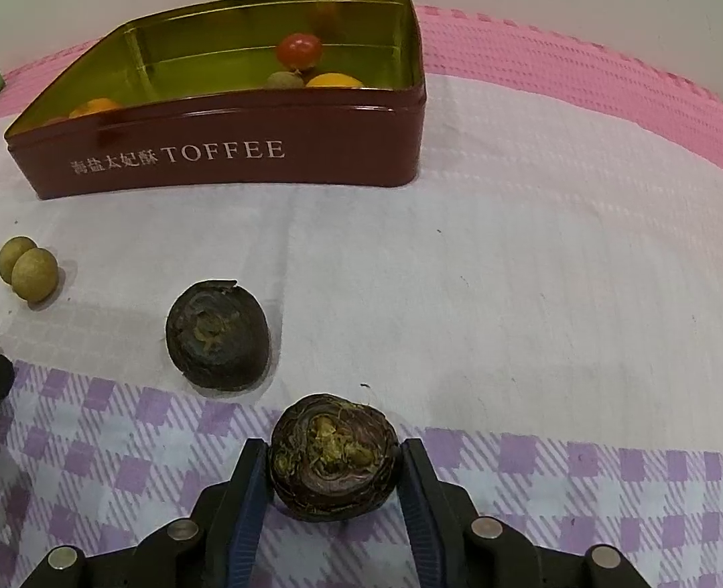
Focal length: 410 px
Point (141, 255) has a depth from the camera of 6.6 in.
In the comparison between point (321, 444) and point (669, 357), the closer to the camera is point (321, 444).
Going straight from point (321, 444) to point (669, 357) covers 6.1 in.
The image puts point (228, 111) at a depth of 6.2 in.
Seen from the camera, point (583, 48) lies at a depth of 12.4 in.
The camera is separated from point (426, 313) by 6.0 in.
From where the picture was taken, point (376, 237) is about 6.8 in away.
